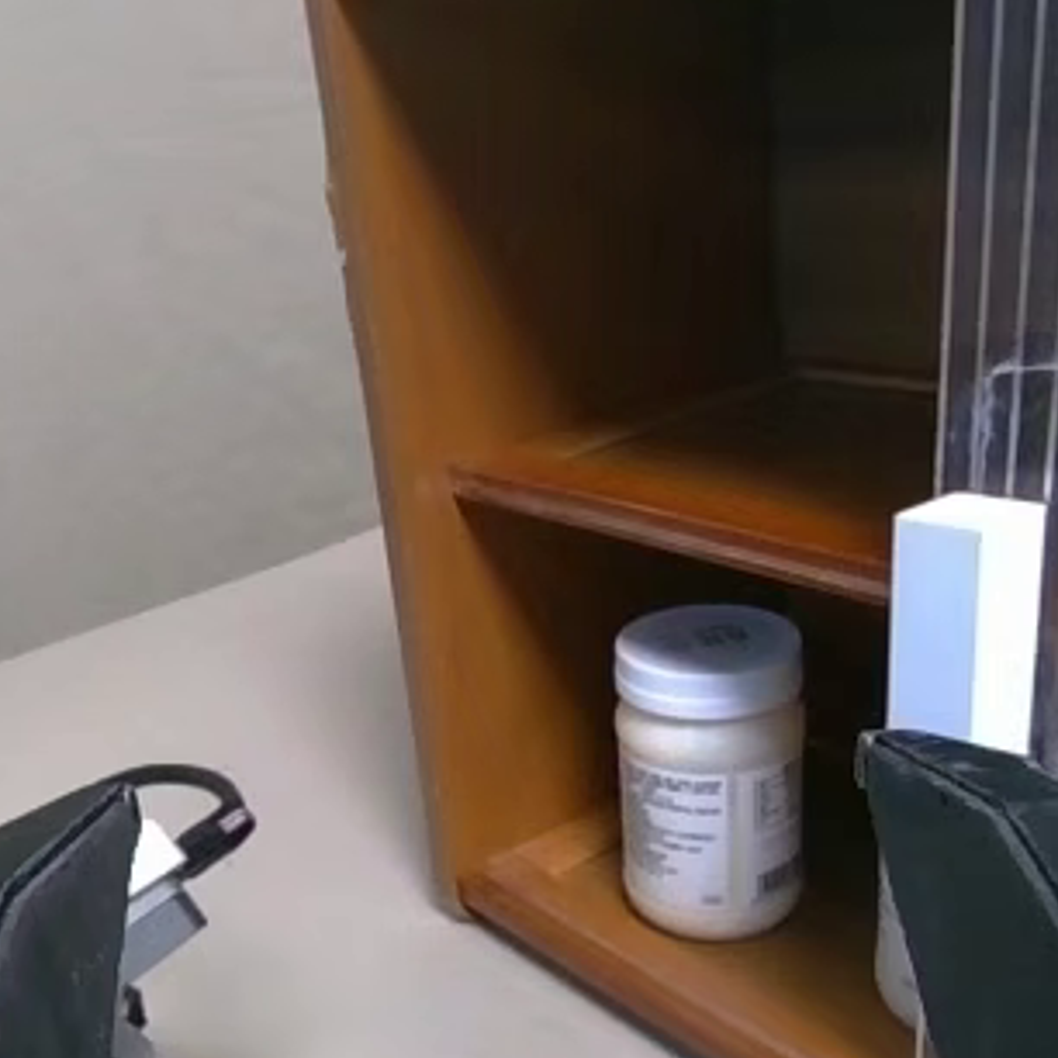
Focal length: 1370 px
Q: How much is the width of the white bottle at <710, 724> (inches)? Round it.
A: 2 inches wide.
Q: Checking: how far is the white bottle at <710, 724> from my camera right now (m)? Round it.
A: Looks like 0.43 meters.
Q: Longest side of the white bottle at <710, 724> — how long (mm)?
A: It comes to about 111 millimeters.
